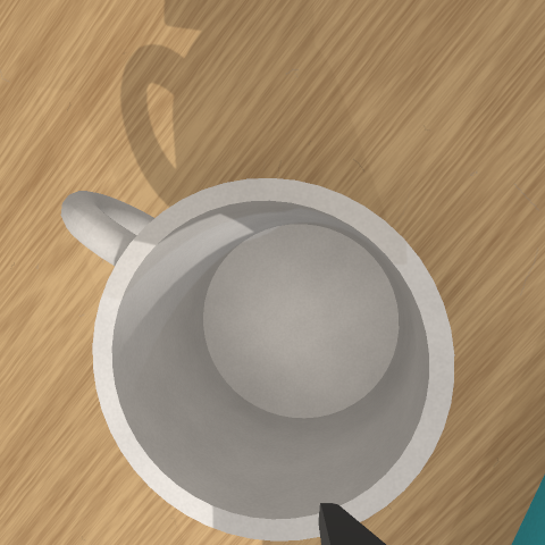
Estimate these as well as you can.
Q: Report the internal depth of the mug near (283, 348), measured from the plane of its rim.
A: 0.079 meters
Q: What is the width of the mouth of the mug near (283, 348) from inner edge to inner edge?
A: 0.072 meters
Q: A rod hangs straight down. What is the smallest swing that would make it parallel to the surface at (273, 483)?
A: 1 degree
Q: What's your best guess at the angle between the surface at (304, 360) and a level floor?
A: 0 degrees
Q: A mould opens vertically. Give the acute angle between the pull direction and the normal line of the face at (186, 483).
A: 89 degrees
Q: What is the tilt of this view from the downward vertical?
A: 8 degrees
